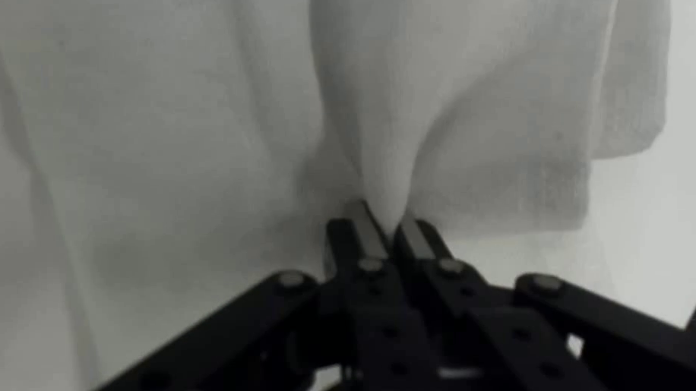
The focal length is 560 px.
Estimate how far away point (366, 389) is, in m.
0.083
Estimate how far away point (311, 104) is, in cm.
16.3
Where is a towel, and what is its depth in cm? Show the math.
Position in the image: (280, 61)
Edges: (26, 142), (651, 142)
Size in pixels = 651 - 26 = 625 px
Real size ~ 19.4 cm
Depth = focal length * real size / size in pixels = 560 * 19.4 / 625 = 17.4 cm
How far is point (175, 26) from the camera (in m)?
0.154
